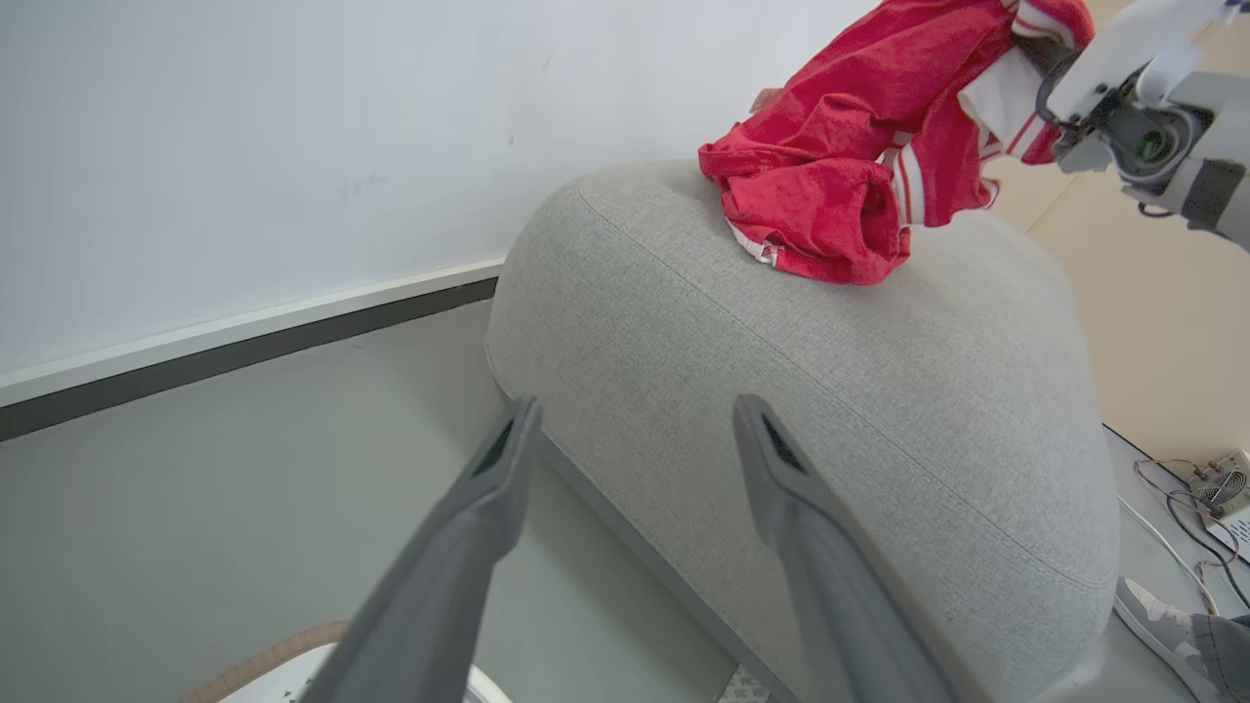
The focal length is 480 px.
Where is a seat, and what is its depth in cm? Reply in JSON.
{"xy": [830, 419], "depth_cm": 32.2}
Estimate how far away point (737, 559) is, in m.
0.377
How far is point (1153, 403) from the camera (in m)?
1.234
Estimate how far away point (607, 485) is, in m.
0.454
